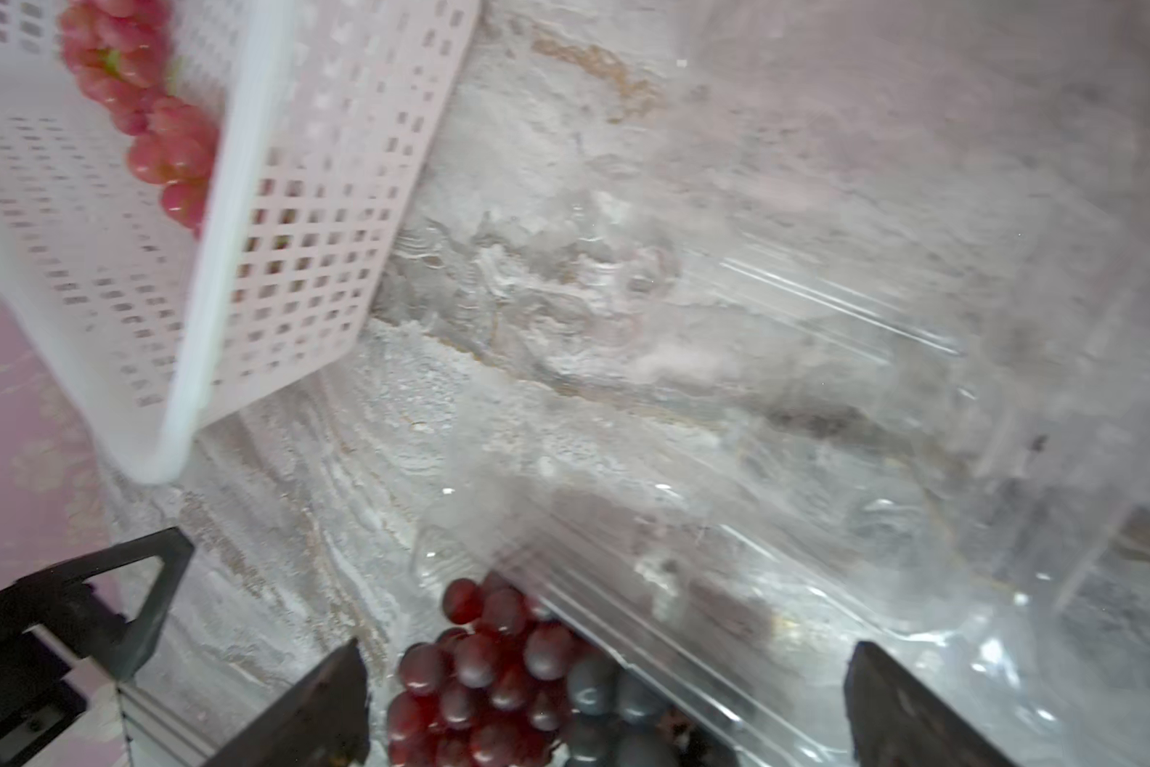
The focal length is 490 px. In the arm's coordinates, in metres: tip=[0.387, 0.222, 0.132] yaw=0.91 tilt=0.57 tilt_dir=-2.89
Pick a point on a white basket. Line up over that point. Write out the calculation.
White basket: at (81, 249)
Where the gripper would land: (731, 493)
Error right in the image ~ -0.340 m
Error up in the image ~ 0.102 m
Image right, in the arm's axes = (cos(yaw), sin(yaw)) = (cos(0.91), sin(0.91)) = (0.614, 0.790)
Image up, in the arm's axes = (-sin(yaw), cos(yaw)) = (-0.790, 0.614)
Move = error right * image right + error up * image up = -0.340 * (0.614, 0.790) + 0.102 * (-0.790, 0.614) = (-0.289, -0.206) m
Goal = tip + move = (0.387, 0.222) + (-0.289, -0.206) = (0.098, 0.016) m
Length of the move = sqrt((-0.289)**2 + (-0.206)**2) = 0.355 m
Lined up before the move (within 0.02 m)? 0.355 >= 0.02, so no
